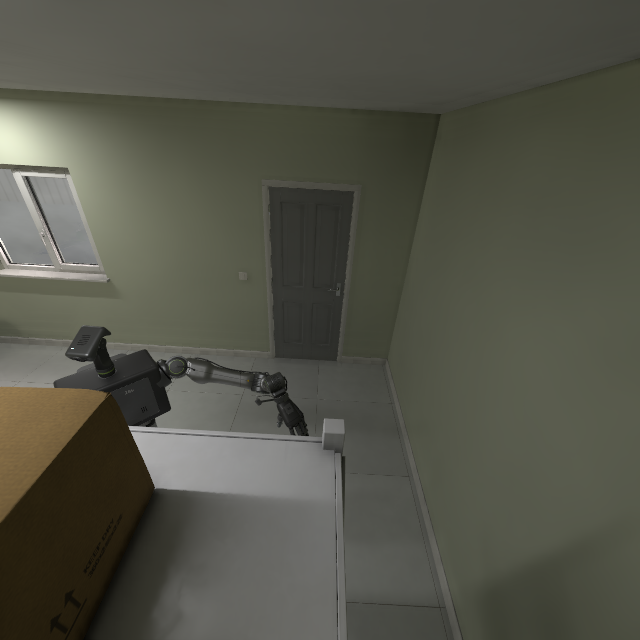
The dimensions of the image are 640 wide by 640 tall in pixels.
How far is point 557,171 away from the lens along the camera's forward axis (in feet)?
3.625

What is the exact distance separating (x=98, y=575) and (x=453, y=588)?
6.980 feet

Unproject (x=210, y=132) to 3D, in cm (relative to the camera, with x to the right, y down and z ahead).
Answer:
(-92.1, -157.7, 242.9)

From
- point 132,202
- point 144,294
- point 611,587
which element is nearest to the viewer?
point 611,587

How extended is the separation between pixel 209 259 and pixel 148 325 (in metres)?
1.228

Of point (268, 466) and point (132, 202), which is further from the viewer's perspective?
point (132, 202)

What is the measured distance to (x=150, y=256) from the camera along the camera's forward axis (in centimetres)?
301.1

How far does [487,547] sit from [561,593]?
1.476ft

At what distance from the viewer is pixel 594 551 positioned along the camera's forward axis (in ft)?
2.880

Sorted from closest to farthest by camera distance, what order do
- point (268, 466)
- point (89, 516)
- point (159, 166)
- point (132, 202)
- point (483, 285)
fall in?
point (89, 516) < point (268, 466) < point (483, 285) < point (159, 166) < point (132, 202)

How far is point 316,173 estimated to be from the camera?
2565mm

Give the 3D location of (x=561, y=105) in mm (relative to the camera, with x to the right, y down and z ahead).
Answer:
(923, -820, 1104)

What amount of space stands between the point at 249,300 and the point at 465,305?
88.55 inches

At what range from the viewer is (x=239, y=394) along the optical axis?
122.53 inches

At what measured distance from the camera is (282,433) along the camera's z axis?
272.1cm

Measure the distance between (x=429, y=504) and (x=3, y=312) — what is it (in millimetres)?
4952

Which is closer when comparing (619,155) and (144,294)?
(619,155)

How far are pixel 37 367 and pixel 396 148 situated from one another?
4.452 metres

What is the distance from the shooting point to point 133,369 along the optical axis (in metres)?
1.286

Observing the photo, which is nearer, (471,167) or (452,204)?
(471,167)

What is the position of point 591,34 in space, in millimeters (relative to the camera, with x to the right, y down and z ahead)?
(653, -687, 695)

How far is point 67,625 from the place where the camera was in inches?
11.89

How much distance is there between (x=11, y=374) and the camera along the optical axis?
10.479ft
